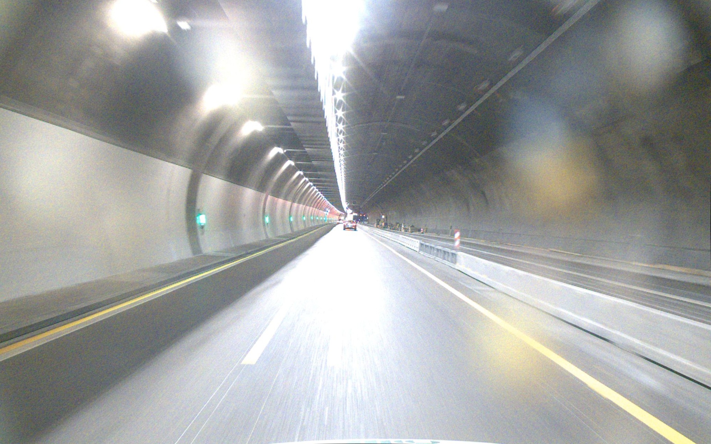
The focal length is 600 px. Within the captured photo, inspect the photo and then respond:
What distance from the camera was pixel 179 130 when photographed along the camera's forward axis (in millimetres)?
18148

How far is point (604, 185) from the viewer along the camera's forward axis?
2517cm

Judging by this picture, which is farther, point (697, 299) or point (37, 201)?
point (697, 299)

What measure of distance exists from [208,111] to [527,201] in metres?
22.5

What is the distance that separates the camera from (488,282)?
47.7 feet

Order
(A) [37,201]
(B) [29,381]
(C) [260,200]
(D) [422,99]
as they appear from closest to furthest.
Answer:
(B) [29,381] → (A) [37,201] → (D) [422,99] → (C) [260,200]

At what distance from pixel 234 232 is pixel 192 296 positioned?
19.4 m

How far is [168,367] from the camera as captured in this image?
6.03 meters

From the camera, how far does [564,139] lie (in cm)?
2643

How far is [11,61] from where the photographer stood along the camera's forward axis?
9291 millimetres

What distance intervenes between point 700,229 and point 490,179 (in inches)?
917

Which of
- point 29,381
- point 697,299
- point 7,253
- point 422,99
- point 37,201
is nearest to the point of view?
point 29,381

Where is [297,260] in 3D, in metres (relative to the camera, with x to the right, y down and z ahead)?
(-2.32, 1.45, 21.57)

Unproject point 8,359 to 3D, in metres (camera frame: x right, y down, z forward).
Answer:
(-3.73, 1.42, 6.32)

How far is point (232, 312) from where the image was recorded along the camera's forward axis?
31.3 feet

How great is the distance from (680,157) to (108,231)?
55.8 ft

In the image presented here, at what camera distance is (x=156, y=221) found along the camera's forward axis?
18089 mm

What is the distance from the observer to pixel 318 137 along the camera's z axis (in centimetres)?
2956

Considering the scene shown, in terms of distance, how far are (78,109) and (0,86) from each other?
2640mm

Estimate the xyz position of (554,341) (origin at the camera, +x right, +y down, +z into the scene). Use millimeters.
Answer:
(2446, 1485, 7567)

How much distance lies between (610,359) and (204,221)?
1965cm

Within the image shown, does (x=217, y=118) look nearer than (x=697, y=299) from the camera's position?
No

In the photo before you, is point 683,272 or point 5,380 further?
point 683,272
